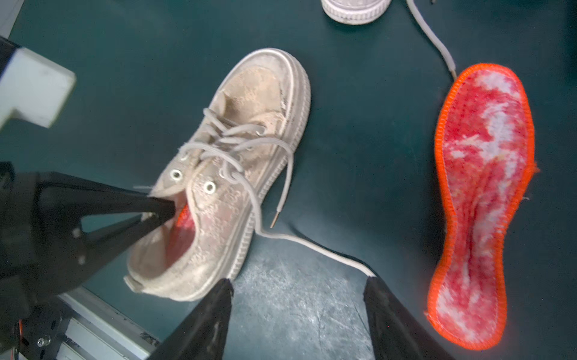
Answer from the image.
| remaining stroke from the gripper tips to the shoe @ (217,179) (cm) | 9.4 |
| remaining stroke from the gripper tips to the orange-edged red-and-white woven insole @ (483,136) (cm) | 12.2 |
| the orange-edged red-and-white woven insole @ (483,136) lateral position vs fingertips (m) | right by 0.173 |
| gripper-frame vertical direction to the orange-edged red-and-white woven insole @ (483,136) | up |
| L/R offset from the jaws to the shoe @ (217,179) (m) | left by 0.069 |
